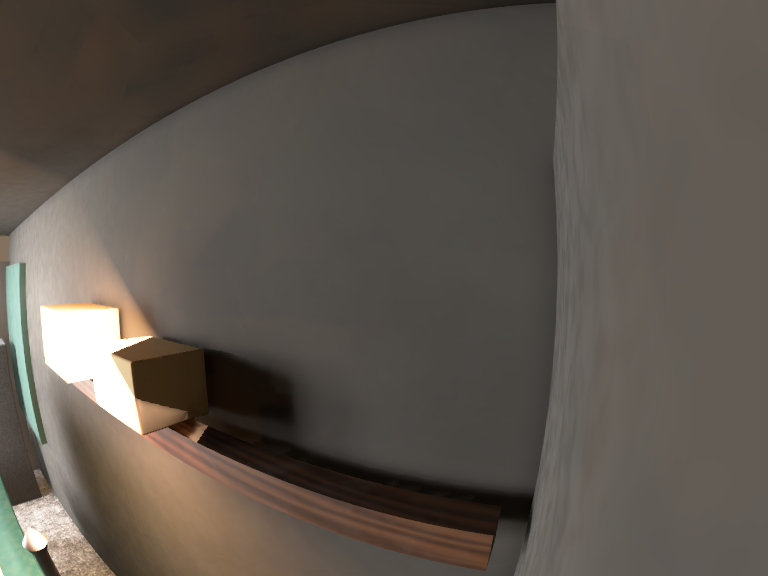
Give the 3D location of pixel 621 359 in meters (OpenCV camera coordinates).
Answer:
(0.061, 0.018, 0.078)

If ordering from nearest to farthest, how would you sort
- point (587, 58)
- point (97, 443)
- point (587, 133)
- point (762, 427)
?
1. point (762, 427)
2. point (587, 58)
3. point (587, 133)
4. point (97, 443)

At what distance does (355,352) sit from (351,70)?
43.0 cm

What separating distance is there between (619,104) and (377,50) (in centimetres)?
52.2

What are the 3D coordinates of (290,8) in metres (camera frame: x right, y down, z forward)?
(-0.136, -0.408, 0.406)

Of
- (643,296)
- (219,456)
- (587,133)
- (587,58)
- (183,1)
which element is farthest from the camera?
(219,456)

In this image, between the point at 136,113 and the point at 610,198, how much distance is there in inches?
37.71

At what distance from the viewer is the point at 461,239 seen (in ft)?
1.433

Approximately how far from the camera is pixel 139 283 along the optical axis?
75.4cm

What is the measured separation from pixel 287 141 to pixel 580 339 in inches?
20.94

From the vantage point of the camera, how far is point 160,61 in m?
0.480

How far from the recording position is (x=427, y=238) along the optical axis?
0.455m

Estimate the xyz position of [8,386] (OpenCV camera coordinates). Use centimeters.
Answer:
(-289.4, 75.9, 162.9)

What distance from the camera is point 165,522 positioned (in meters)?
0.809

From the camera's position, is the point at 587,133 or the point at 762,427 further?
the point at 587,133

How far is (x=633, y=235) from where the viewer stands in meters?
0.070

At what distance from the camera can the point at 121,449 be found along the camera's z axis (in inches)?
34.96

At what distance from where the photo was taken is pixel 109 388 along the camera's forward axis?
1.708ft

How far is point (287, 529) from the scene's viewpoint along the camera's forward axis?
0.582 metres

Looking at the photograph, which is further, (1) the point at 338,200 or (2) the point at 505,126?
(1) the point at 338,200

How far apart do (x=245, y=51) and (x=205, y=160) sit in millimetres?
234

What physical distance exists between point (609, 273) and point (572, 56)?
103 mm
